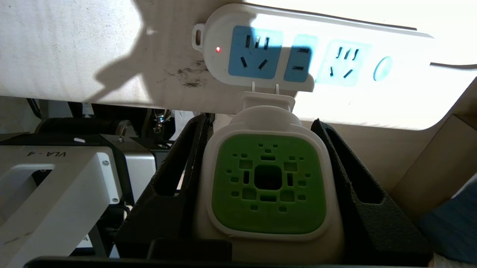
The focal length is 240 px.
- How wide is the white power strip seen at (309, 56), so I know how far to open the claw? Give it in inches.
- 2.1 inches
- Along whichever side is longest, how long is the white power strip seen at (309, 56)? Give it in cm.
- 17.9 centimeters
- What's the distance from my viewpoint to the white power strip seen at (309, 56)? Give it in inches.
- 6.7 inches
